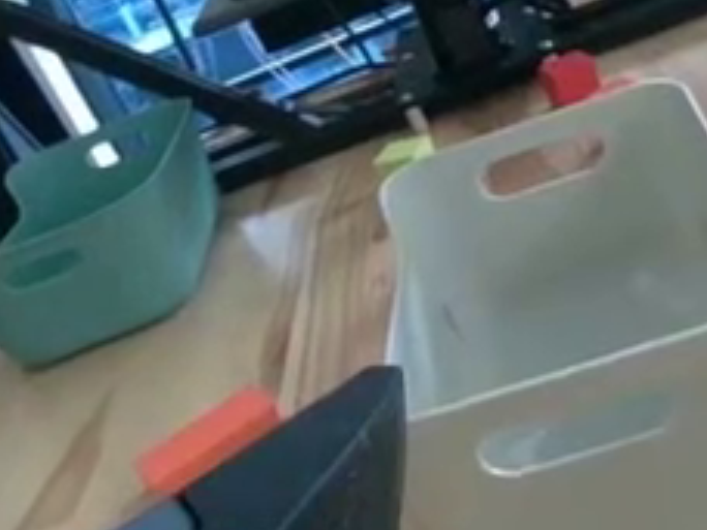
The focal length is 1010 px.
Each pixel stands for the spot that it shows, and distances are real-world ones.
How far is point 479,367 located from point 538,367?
0.096ft

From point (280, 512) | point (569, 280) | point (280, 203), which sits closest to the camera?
point (280, 512)

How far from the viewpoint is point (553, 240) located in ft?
1.488

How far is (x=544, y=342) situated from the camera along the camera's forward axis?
16.82 inches

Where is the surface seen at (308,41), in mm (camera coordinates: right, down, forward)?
(-41, -230, 1050)

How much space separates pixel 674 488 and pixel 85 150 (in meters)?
0.571

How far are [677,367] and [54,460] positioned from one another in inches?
14.31

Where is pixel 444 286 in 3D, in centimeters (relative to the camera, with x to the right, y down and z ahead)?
(4.3, 1.0, 45.8)

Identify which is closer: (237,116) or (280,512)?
(280,512)

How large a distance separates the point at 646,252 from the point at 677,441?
18.5 centimetres

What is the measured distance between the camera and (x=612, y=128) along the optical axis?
0.428 meters

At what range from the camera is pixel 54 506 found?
0.494 metres

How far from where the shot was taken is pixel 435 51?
0.740m

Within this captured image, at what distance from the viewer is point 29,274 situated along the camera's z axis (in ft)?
1.947

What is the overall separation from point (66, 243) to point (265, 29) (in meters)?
0.522

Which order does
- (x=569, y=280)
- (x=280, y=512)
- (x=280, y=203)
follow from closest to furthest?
1. (x=280, y=512)
2. (x=569, y=280)
3. (x=280, y=203)

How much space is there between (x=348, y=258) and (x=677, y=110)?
9.41 inches

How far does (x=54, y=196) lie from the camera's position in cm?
75.3

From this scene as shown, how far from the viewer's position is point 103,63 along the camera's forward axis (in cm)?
73.9

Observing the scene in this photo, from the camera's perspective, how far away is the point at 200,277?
651mm

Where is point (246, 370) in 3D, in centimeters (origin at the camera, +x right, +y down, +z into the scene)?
(-5.1, 5.3, 52.8)
